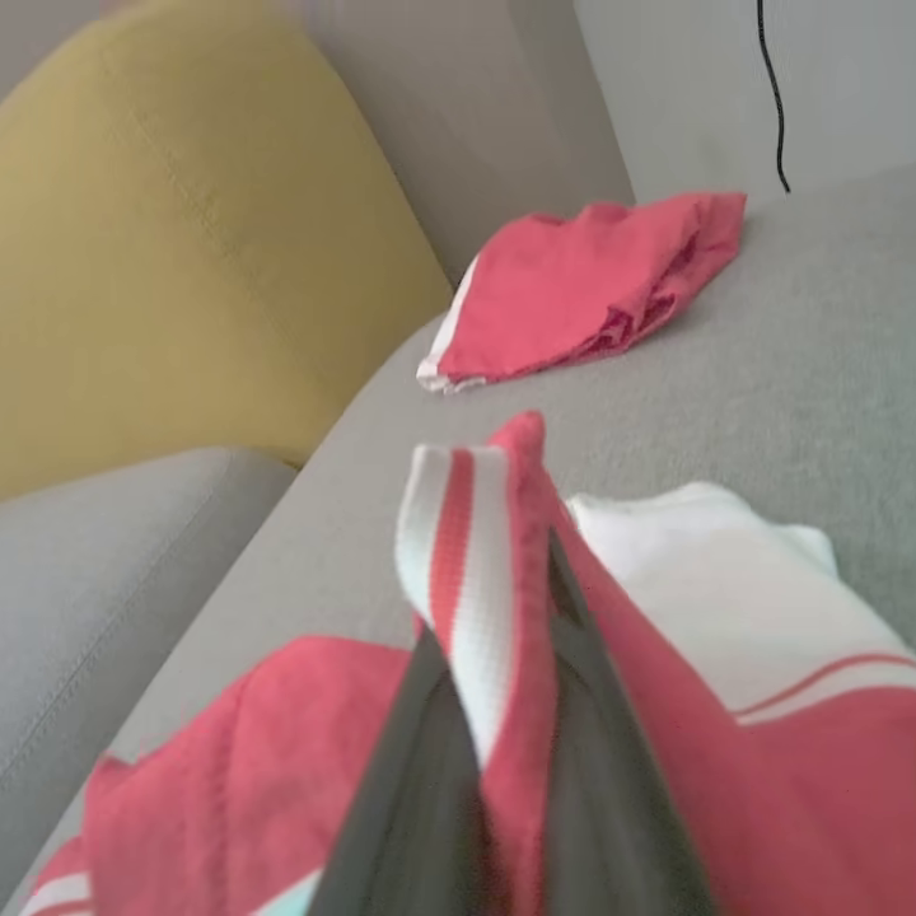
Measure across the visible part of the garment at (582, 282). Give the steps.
True span: about 17.7 cm
Edge pixels: (447, 314), (736, 246)
Span in pixels = sqrt((736 - 447)^2 + (314 - 246)^2) = 297 px
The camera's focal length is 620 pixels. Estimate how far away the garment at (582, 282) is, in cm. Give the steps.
Distance from the camera = focal length * true span / span in pixels = 620 * 17.7 / 297 = 36.9 cm
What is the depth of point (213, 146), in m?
0.503
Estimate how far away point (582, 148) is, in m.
0.726
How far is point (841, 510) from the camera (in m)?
0.192
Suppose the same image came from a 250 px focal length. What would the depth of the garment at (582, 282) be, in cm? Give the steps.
Distance from the camera = focal length * true span / span in pixels = 250 * 17.7 / 297 = 14.9 cm
